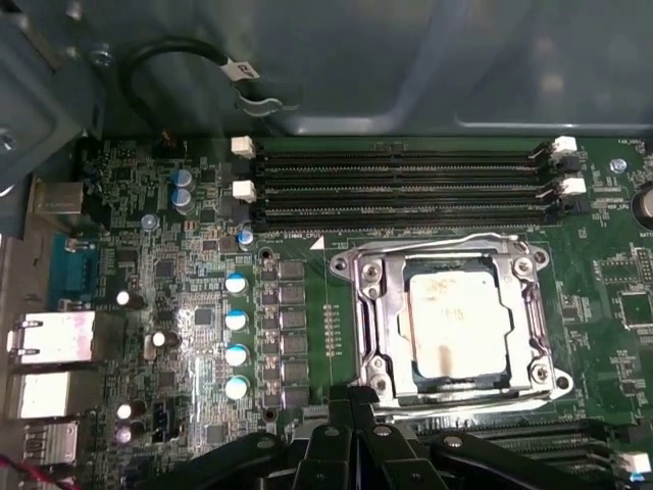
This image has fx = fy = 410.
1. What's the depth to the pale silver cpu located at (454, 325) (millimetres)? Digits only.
169
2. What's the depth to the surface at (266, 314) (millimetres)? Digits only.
170
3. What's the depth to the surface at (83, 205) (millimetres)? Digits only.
151
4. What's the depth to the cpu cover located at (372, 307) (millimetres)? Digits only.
171
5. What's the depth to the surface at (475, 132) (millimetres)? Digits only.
198
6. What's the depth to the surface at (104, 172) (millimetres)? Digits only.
179
